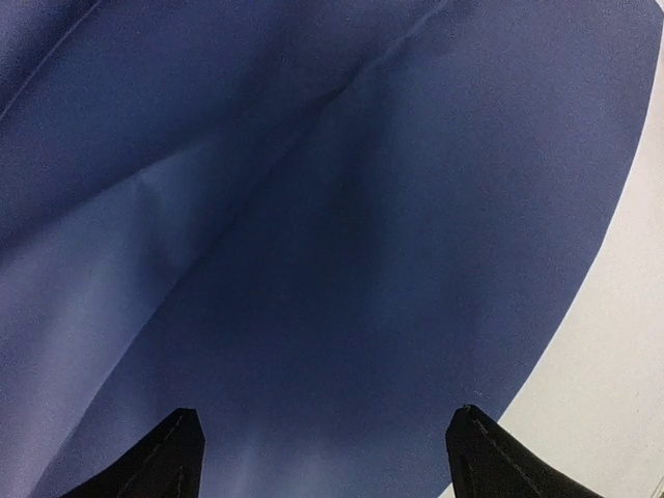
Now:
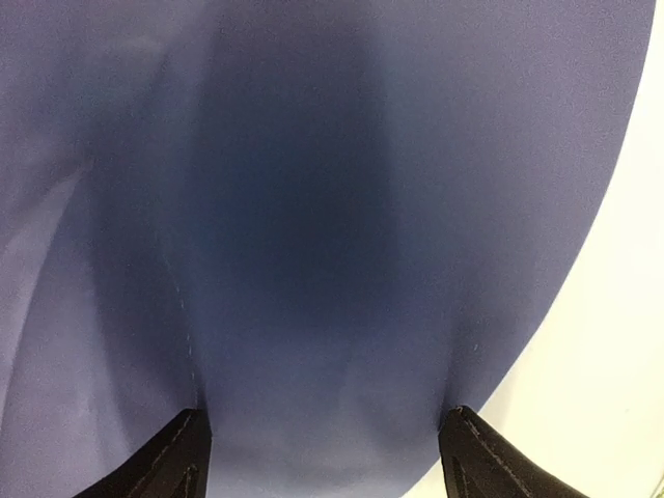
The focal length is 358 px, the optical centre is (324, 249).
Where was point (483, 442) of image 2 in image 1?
on the gripper
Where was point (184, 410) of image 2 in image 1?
on the gripper
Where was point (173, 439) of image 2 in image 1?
on the gripper
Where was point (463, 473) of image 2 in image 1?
on the gripper
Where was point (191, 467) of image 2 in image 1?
on the gripper
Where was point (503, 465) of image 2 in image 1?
on the gripper
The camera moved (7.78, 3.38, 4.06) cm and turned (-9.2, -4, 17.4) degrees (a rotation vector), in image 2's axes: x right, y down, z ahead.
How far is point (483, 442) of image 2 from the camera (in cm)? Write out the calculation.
In image 1: it moves with the camera, so can't triangulate
Depth: about 7.2 cm
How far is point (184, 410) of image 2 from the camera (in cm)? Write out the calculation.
In image 1: it moves with the camera, so can't triangulate
Depth: about 8.8 cm
